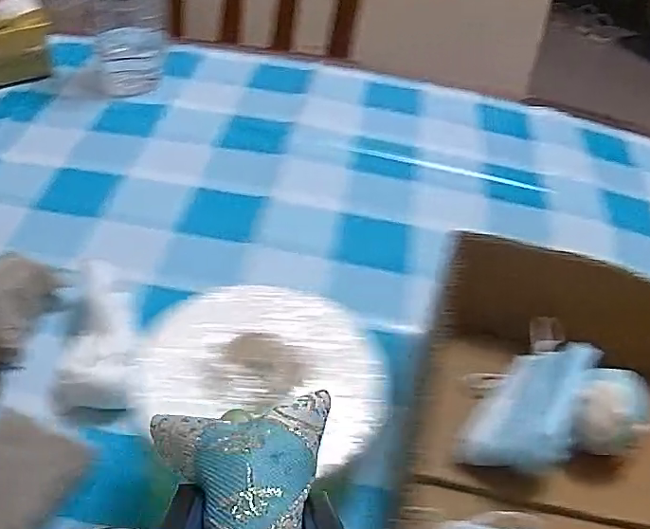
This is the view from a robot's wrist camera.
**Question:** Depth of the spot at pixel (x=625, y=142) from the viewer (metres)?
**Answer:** 0.698 m

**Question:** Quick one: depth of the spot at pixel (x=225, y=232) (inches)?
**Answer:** 19.7 in

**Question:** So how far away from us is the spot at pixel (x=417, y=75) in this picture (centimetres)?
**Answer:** 231.3 cm

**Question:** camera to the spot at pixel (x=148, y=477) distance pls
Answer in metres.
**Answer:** 0.347 m

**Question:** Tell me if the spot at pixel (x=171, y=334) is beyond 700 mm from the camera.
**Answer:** No

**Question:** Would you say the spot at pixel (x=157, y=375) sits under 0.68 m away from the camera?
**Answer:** Yes

